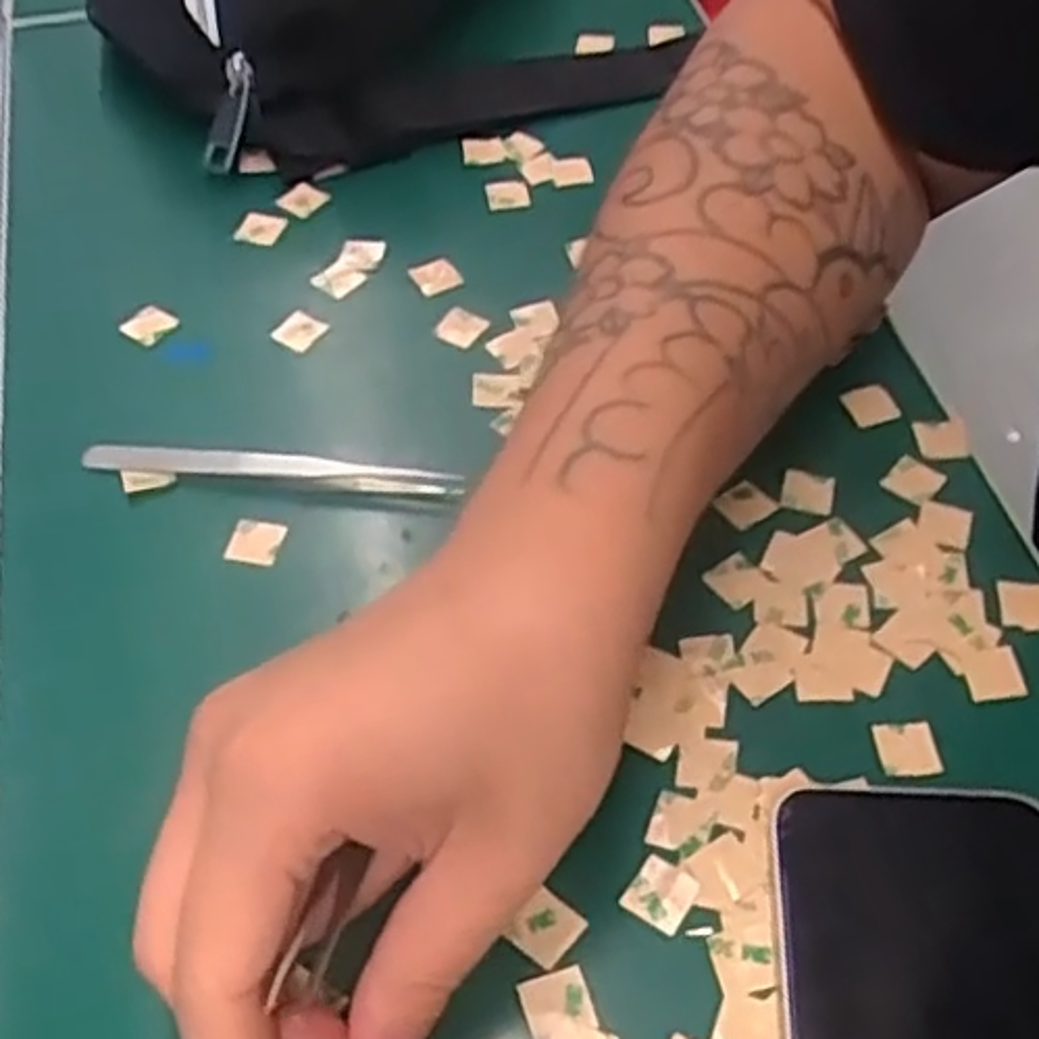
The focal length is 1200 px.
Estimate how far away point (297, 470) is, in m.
0.364
